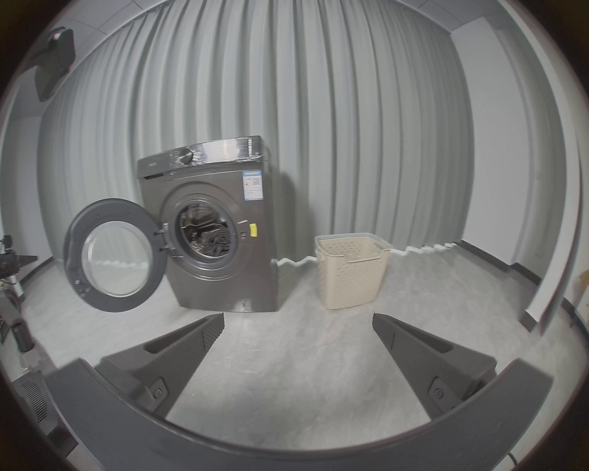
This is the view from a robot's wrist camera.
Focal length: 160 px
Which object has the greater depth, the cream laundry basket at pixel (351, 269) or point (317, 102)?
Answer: Looks like point (317, 102).
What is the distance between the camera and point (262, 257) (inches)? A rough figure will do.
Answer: 27 in, roughly.
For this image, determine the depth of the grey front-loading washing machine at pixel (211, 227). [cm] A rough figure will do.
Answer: The grey front-loading washing machine at pixel (211, 227) sits about 79 cm away.
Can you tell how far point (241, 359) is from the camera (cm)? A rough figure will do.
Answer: Point (241, 359) sits about 55 cm away.
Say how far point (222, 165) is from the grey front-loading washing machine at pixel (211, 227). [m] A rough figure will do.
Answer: About 0.38 m.
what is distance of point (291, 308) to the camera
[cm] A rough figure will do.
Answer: Depth: 85 cm.
